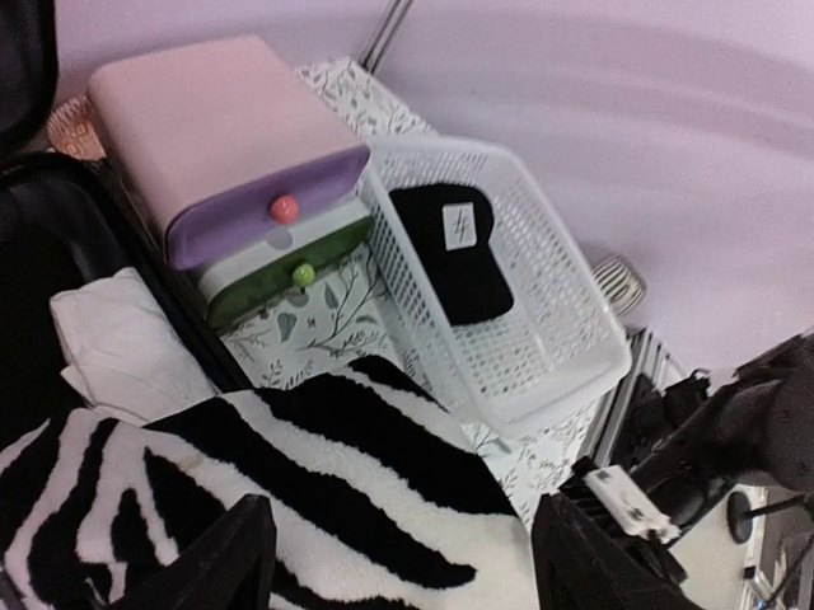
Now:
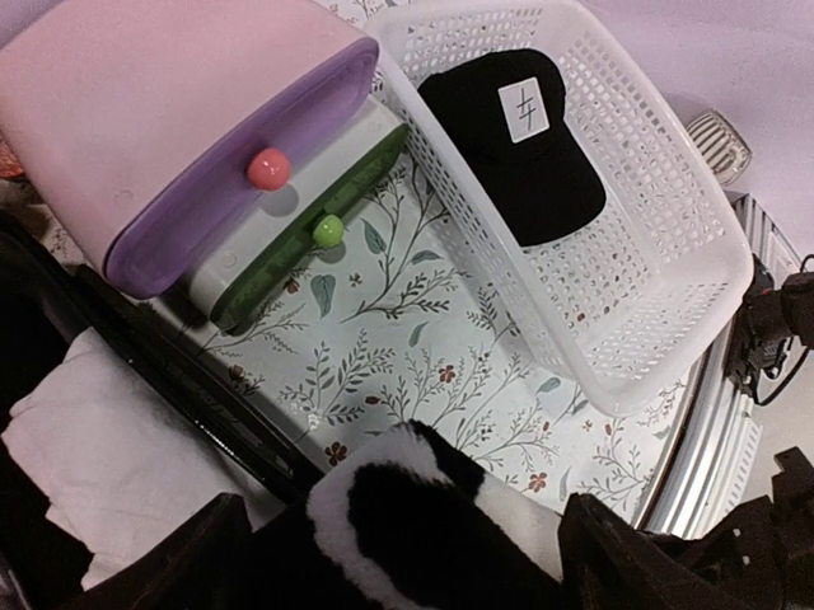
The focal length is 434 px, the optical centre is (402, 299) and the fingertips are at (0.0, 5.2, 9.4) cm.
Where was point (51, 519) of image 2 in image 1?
[65, 376]
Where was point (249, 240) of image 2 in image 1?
[252, 258]
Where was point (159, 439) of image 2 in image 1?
[174, 346]
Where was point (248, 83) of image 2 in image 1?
[287, 150]
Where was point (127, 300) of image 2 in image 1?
[166, 265]
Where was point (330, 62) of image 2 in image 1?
[339, 154]
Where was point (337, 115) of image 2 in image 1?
[332, 194]
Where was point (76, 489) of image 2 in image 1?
[101, 354]
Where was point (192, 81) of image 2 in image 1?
[251, 137]
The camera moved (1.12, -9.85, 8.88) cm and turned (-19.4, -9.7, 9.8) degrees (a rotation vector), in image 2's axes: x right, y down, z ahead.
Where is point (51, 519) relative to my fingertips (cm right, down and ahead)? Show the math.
Same point in image 1: (65, 376)
Lens distortion: too large to triangulate
Estimated depth ≈ 13.2 cm
Right of the camera ≈ -15.7 cm
Down from the camera ≈ 9.8 cm
From the fingertips = (right, down, depth) - fingertips = (-15.7, 9.8, 13.2) - (0.0, 5.2, 9.4) = (-15.7, 4.6, 3.8) cm
If I closed now, would that point be between the fingertips? no
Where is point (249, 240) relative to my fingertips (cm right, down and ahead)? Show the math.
Same point in image 1: (252, 258)
Lens distortion: small
With the camera's turn undone = (252, 258) rotated by (19.4, 9.7, -9.8) degrees = (304, 127)
Parallax in y = 127 - 240 = -113 px
Pixels from centre = 127 - 299 = -172 px
Depth = (focal length × move down - pixels from centre × move ahead) / parallax = (434 × (-9.85) - (-172) × 8.88) / (-113) = (-4274.9 - (-1527.36)) / (-113) = -2747.54 / (-113) = 24.3 cm
Right of the camera ≈ -9.0 cm
Down from the camera ≈ -3.4 cm
From the fingertips = (right, down, depth) - fingertips = (-9.0, -3.4, 24.3) - (0.0, 5.2, 9.4) = (-9.0, -8.6, 14.9) cm
If I closed now, would that point be between the fingertips? no
